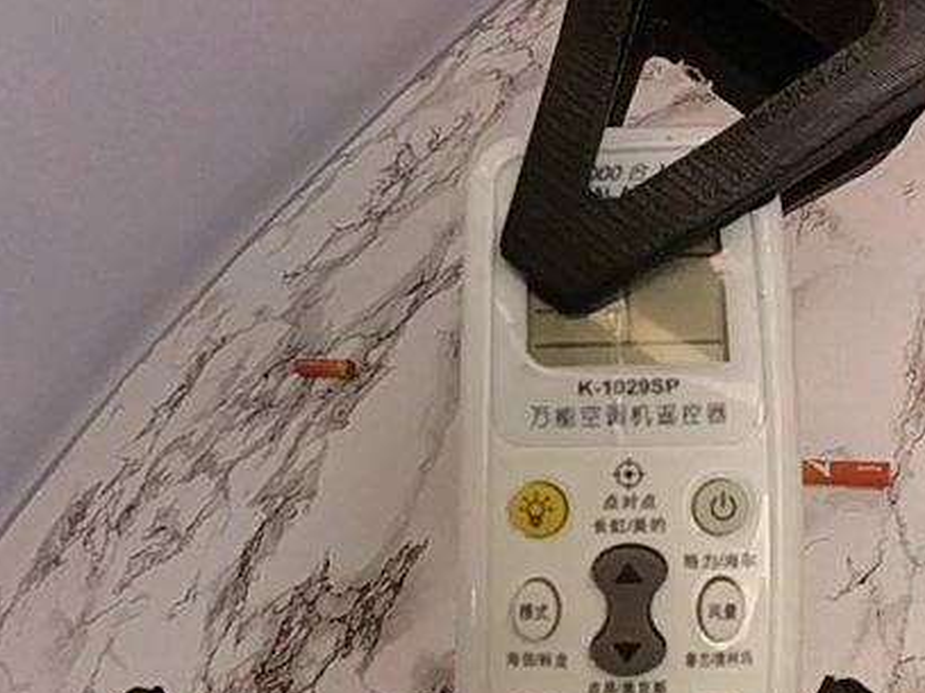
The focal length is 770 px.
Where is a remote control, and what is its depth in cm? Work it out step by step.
Pixel: (630, 448)
Opposite edges: (462, 505), (798, 510)
Apparent size = sqrt((798 - 462)**2 + (510 - 505)**2) = 336 px
Physical size ~ 4.6 cm
Distance = focal length * physical size / apparent size = 770 * 4.6 / 336 = 10.5 cm
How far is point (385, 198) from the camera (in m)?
0.56
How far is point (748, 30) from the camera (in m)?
0.14
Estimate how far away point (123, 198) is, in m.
0.55
